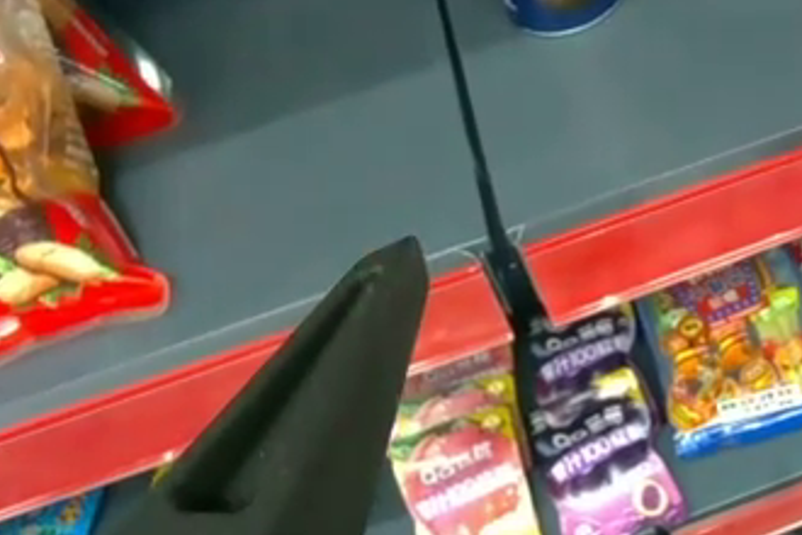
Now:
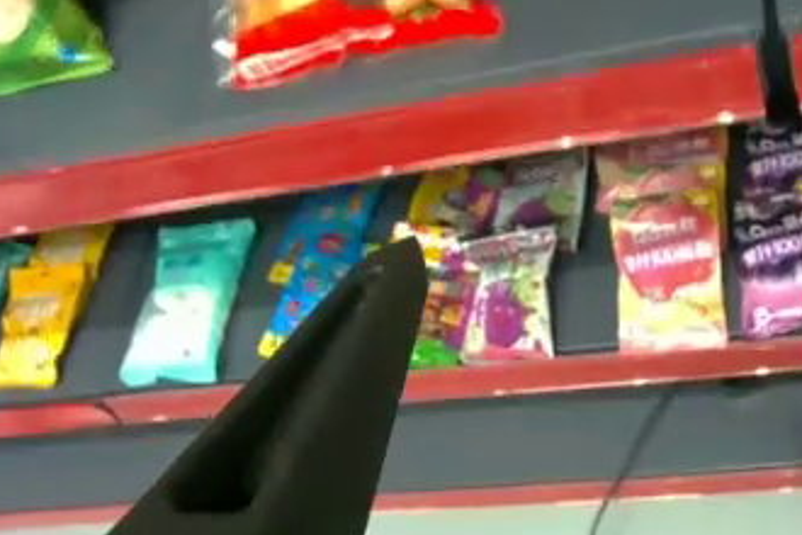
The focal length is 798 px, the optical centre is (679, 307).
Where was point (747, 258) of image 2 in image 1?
[555, 474]
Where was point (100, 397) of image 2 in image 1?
out of view
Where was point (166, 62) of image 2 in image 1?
out of view
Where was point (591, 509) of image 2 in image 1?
out of view
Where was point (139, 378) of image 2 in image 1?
out of view
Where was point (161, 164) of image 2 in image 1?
out of view
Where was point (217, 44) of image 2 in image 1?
out of view
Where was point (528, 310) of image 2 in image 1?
out of view
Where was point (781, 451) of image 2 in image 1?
out of view
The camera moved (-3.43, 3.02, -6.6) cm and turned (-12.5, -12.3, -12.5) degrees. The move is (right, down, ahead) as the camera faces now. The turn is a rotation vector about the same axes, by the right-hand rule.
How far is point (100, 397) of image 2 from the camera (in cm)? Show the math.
Same point in image 1: out of view, so can't triangulate
Depth ≈ 93.9 cm
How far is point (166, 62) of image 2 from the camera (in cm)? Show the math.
Same point in image 1: out of view, so can't triangulate
Depth ≈ 51.0 cm
